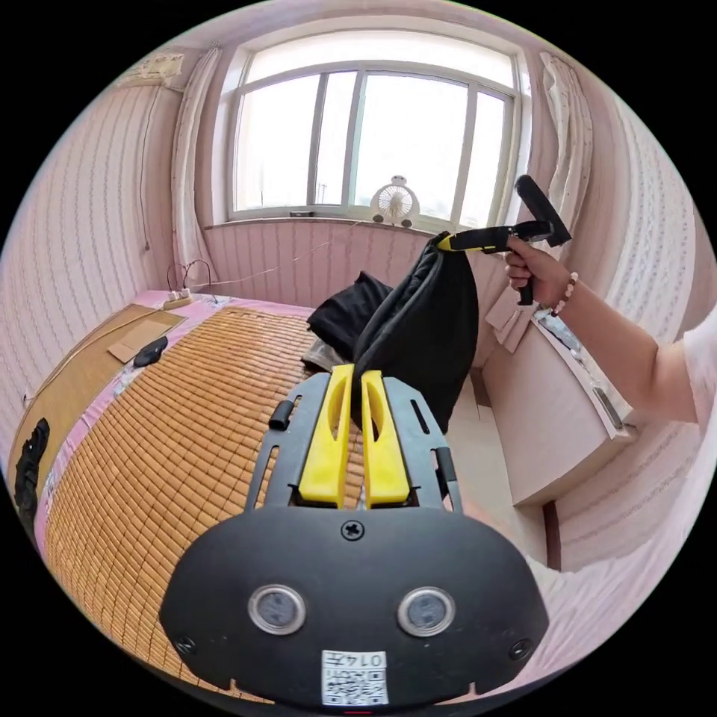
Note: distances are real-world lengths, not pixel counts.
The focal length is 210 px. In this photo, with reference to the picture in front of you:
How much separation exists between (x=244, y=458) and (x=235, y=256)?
5.337 ft

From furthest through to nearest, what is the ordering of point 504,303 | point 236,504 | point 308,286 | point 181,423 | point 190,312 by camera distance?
point 308,286, point 504,303, point 190,312, point 181,423, point 236,504

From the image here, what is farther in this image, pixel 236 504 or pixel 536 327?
pixel 536 327

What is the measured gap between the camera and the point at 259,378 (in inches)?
22.33

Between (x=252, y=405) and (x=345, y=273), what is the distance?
1.11 meters

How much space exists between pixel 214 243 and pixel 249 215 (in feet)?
1.21

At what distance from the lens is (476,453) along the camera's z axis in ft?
3.37

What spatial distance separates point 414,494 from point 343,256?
140.9 cm

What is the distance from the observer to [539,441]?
748mm

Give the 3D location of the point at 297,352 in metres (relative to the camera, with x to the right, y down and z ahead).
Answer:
(-0.212, -0.042, 0.673)

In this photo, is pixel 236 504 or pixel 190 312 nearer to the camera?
pixel 236 504

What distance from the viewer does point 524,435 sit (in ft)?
2.88

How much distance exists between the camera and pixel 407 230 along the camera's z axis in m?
1.07

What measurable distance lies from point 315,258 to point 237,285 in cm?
78.2

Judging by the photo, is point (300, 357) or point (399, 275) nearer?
point (300, 357)

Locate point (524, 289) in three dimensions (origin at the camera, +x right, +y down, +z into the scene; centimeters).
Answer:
(24.3, -11.3, 24.5)

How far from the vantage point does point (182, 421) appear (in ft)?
1.36

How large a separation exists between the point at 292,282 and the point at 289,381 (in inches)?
44.34

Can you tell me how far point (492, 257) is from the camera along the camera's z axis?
1.04 meters

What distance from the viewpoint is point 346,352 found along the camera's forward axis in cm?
51.0

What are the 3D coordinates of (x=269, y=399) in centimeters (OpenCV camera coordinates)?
(-24.1, 8.9, 51.2)

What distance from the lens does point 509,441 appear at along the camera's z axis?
993 millimetres

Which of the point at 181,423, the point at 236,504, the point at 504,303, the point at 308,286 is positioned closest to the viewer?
the point at 236,504
